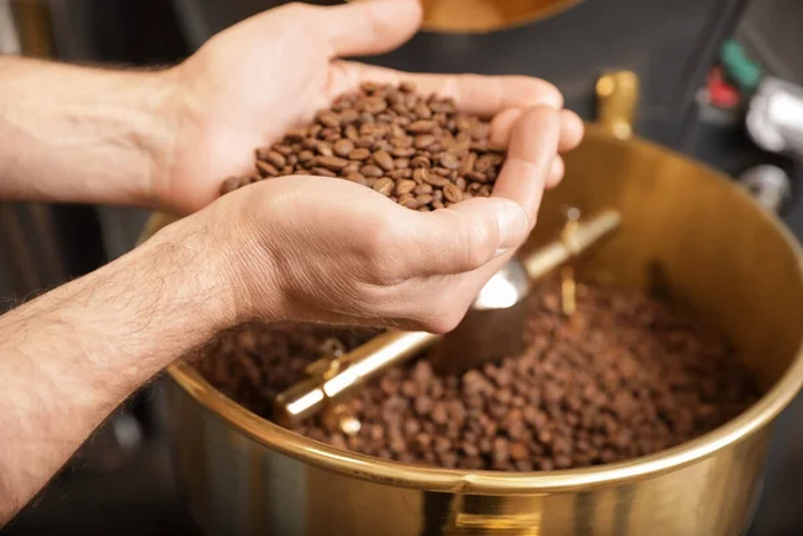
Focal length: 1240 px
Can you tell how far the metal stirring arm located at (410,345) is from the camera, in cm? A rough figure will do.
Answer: About 68 cm
